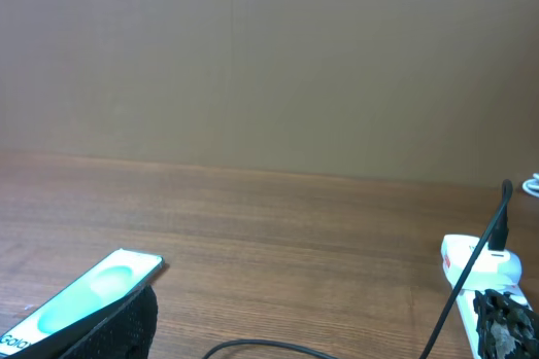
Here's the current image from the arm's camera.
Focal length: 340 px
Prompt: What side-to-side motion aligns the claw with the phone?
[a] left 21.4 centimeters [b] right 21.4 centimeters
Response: a

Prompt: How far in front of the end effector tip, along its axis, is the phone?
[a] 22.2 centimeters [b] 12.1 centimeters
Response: a

